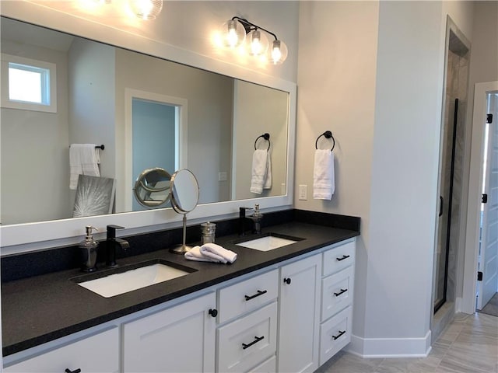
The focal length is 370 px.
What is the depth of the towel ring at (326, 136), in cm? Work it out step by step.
Edge pixels: (331, 131), (331, 150)
True size ≈ 14.1 cm
Size in the image = 150 − 131 = 19 px
Depth = focal length × true size ÷ size in the image = 370 × 14.1 ÷ 19 = 274.6 cm
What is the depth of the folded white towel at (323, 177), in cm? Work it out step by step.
Edge pixels: (323, 149), (323, 199)
True size ≈ 35.6 cm
Size in the image = 199 − 149 = 50 px
Depth = focal length × true size ÷ size in the image = 370 × 35.6 ÷ 50 = 263.4 cm
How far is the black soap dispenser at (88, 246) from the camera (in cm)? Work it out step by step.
Edge pixels: (90, 225), (85, 271)
True size ≈ 19.5 cm
Size in the image = √((90 − 85)² + (271 − 225)²) = 46 px
Depth = focal length × true size ÷ size in the image = 370 × 19.5 ÷ 46 = 156.8 cm
